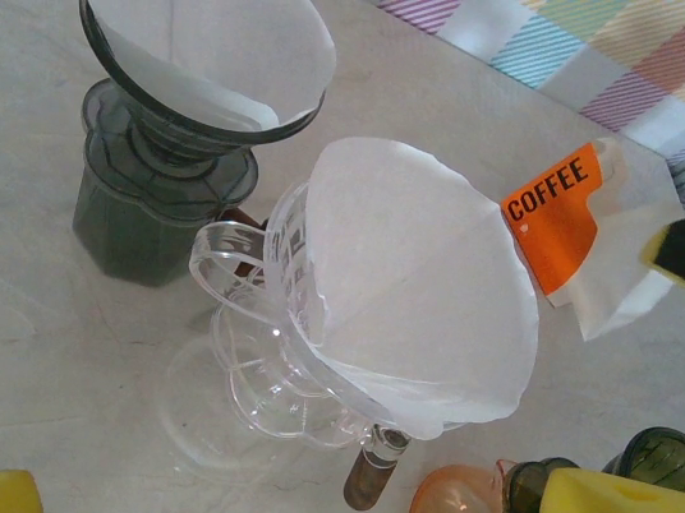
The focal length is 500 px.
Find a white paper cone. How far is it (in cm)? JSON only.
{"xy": [422, 281], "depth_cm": 18.9}
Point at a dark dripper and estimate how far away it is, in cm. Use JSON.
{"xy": [141, 217], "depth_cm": 25.7}
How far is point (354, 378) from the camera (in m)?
0.152
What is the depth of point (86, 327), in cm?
31.1
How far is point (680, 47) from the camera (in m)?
0.637
